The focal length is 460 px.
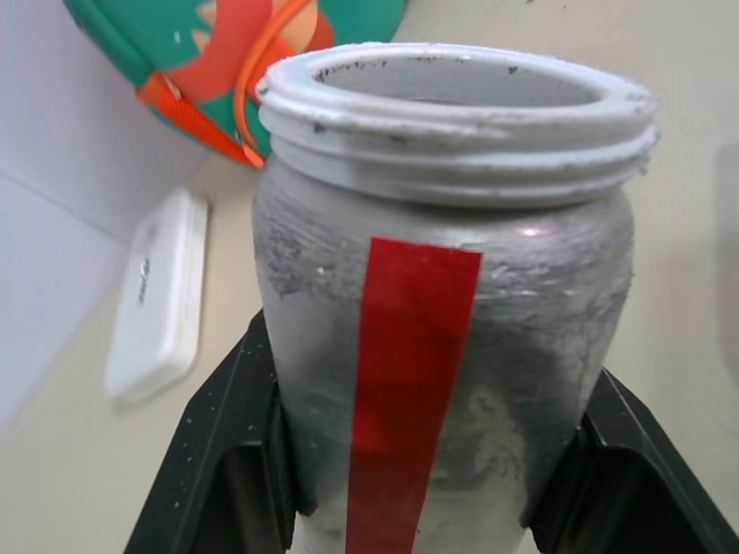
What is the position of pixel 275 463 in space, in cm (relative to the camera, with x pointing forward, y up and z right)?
(6.0, -2.5, -1.3)

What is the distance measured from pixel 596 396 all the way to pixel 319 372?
41 millimetres

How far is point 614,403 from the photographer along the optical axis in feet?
0.21

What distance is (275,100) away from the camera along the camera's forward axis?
0.05m

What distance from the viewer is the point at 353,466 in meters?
0.06

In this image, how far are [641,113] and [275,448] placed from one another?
6.2 cm

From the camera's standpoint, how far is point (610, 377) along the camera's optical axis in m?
0.07

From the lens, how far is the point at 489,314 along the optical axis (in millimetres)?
51

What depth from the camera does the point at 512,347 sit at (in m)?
0.05

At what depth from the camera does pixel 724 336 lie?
0.452ft

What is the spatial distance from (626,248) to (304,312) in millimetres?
41

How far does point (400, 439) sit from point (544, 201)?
33mm

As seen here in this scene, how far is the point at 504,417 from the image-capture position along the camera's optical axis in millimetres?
54

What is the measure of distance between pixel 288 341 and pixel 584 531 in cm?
5.0

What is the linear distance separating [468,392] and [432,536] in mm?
25

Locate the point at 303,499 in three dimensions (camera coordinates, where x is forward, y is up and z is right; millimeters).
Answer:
(69, -34, -10)

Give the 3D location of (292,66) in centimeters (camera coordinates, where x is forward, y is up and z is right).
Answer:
(6.1, 2.9, -1.0)

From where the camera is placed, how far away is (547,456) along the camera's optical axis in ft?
0.20
